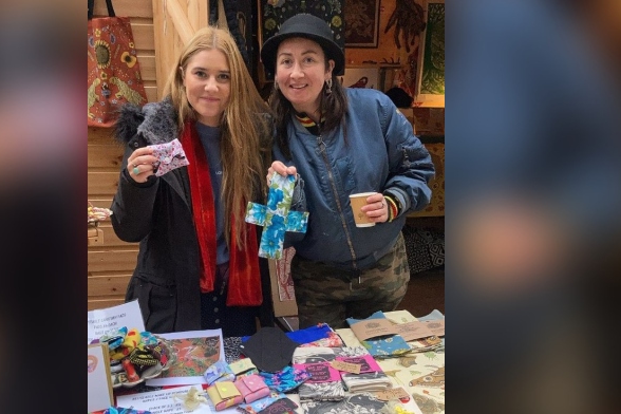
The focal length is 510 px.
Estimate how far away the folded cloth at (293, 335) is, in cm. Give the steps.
Edges: (243, 343), (331, 329)
Actual size ≈ 27.9 cm
Apparent size = √((331 - 243)² + (343 - 329)²) = 89 px
Distance = focal length × actual size / apparent size = 510 × 27.9 / 89 = 159.9 cm
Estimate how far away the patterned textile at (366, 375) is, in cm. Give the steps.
Edges: (341, 379), (390, 379)
Actual size ≈ 12.4 cm
Apparent size = 390 - 341 = 49 px
Distance = focal length × actual size / apparent size = 510 × 12.4 / 49 = 129.1 cm
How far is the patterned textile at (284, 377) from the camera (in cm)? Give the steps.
Edges: (265, 383), (309, 374)
Actual size ≈ 11.5 cm
Apparent size = √((309 - 265)² + (383 - 374)²) = 45 px
Distance = focal length × actual size / apparent size = 510 × 11.5 / 45 = 130.3 cm
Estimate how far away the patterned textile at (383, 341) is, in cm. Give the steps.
Edges: (347, 320), (411, 349)
Actual size ≈ 20.7 cm
Apparent size = √((411 - 347)² + (349 - 320)²) = 70 px
Distance = focal length × actual size / apparent size = 510 × 20.7 / 70 = 150.8 cm
